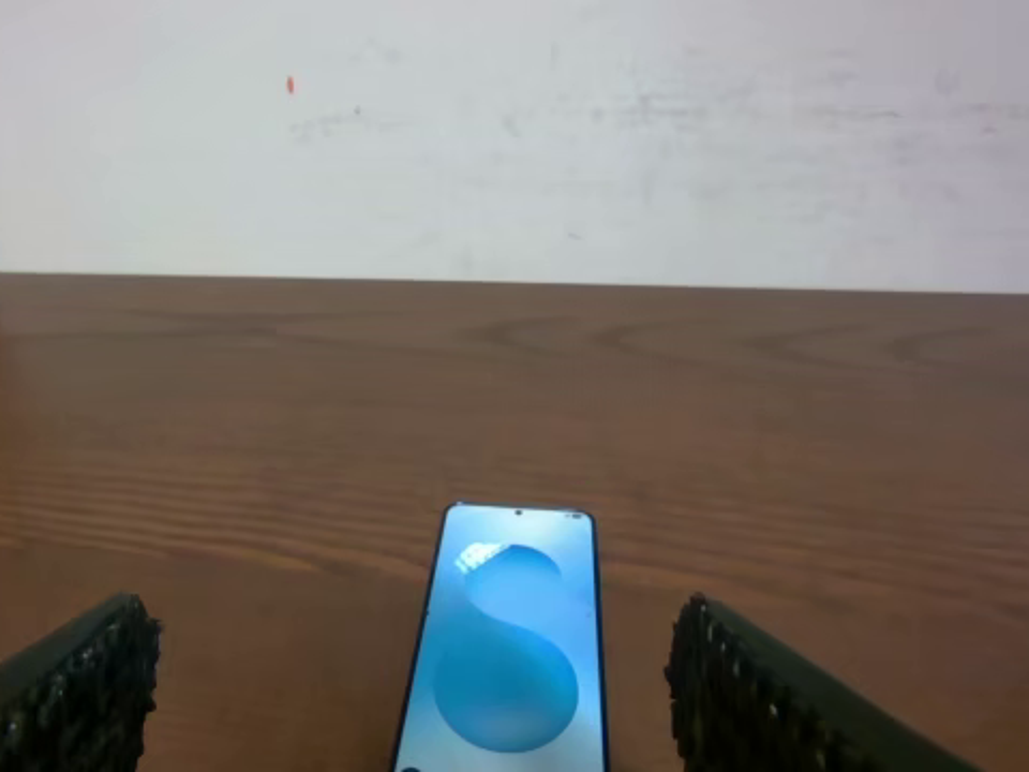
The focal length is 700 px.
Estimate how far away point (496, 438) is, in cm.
41.8
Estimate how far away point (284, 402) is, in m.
0.47
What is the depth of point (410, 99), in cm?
54.6
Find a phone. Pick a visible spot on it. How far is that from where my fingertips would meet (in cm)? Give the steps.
Where the fingertips would meet: at (411, 634), depth ≈ 9.5 cm
Phone: at (502, 715), depth ≈ 25.5 cm
Forward = object depth − fingertip depth = 25.5 − 9.5 = 16.0 cm
Right of the fingertips ≈ 3.2 cm
Down from the fingertips ≈ 8.7 cm
Distance = √(forward² + right² + down²) = √(16.0² + 3.2² + 8.7²) = 18.5 cm
